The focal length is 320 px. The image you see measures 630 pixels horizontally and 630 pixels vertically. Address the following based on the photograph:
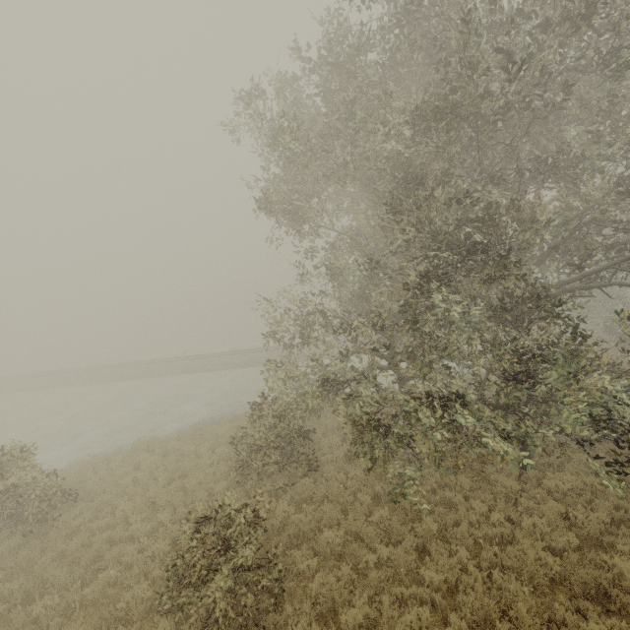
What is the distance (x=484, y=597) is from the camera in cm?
641

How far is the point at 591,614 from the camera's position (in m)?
6.05

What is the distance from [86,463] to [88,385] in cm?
1984

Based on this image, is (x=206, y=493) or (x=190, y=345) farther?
(x=190, y=345)

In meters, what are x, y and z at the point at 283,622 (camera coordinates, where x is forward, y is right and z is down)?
(6.38, -0.65, 6.23)

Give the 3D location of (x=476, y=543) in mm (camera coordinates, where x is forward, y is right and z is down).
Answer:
(8266, 4249, 6005)

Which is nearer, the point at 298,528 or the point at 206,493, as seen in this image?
the point at 298,528

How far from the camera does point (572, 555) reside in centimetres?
713

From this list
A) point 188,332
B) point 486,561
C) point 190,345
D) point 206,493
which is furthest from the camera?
point 188,332

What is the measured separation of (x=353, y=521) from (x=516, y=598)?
421cm

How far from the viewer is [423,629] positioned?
6109 millimetres

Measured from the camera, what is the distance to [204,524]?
686 cm

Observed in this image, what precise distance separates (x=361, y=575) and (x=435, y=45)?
12335mm

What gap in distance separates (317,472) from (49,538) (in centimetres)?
867

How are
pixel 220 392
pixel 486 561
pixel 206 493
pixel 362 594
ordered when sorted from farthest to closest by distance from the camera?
pixel 220 392, pixel 206 493, pixel 486 561, pixel 362 594

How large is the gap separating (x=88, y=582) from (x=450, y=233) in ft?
42.2

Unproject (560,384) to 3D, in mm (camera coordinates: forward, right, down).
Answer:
(7051, 5497, 1553)

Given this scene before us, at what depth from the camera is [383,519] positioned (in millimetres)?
9023

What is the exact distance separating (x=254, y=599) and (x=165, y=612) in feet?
7.67

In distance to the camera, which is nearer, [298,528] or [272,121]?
[298,528]

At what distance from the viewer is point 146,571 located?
869cm

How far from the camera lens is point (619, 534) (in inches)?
303

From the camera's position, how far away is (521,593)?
675 centimetres
